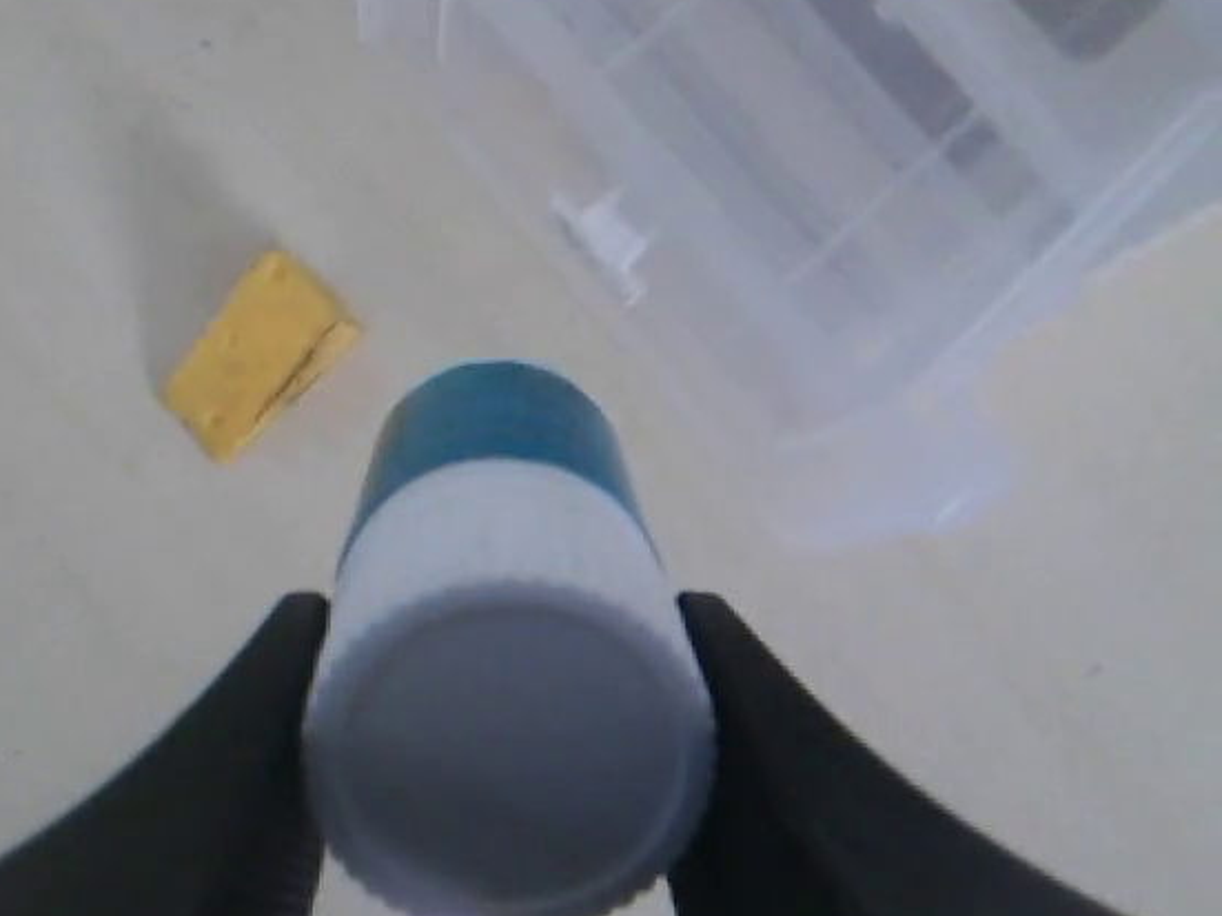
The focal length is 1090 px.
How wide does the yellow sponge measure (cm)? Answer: 3.7 cm
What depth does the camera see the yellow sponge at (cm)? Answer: 35.7 cm
